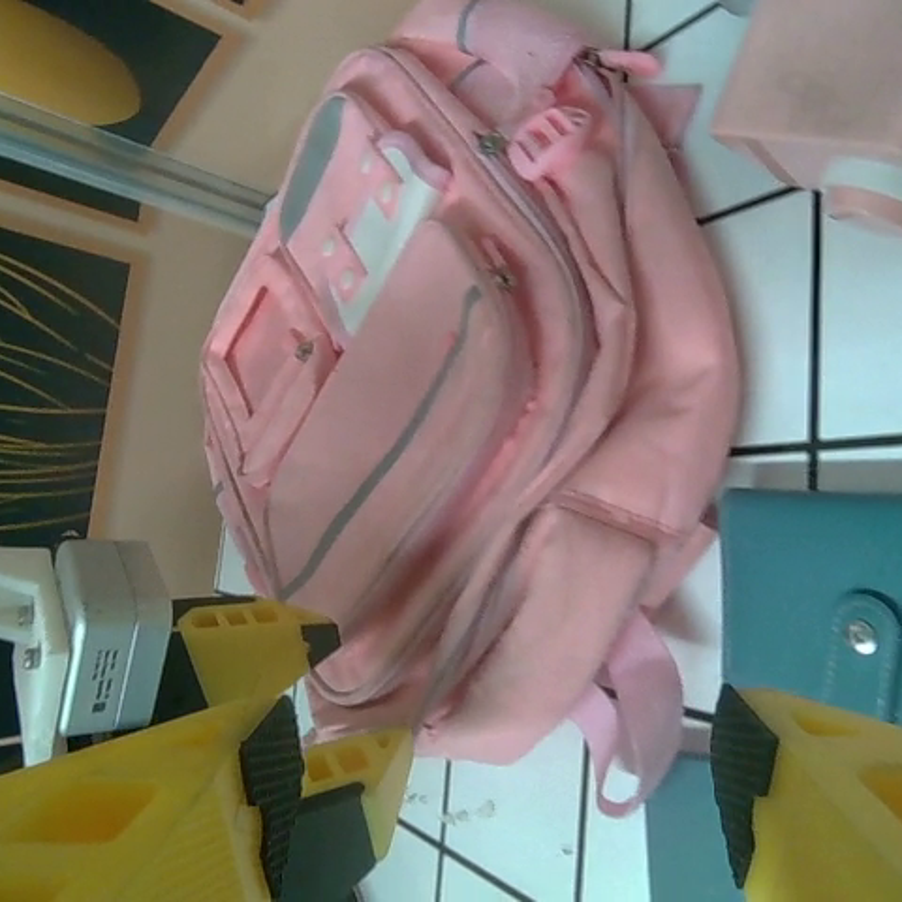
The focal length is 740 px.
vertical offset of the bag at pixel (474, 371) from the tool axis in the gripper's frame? 1.4 in down
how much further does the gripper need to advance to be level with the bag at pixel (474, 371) about 9.2 in
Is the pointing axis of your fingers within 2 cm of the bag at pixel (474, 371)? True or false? false
